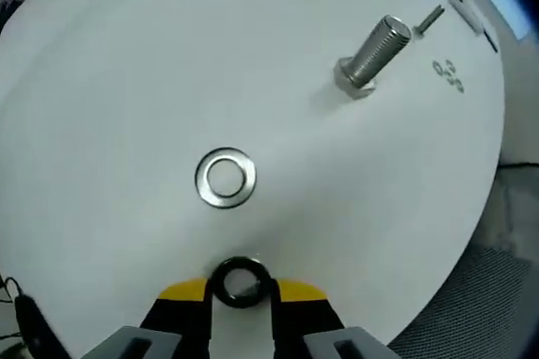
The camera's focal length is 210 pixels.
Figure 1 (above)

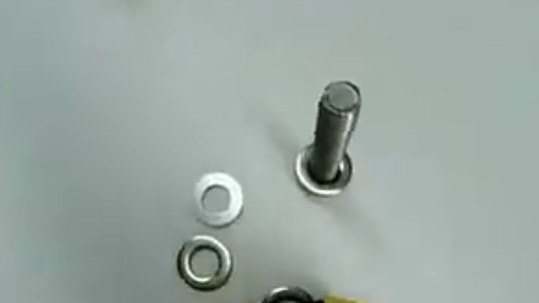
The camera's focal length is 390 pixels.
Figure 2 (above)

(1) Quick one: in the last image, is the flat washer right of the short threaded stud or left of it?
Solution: Left
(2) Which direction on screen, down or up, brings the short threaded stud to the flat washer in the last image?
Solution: Down
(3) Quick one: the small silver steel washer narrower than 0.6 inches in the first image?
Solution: Nope
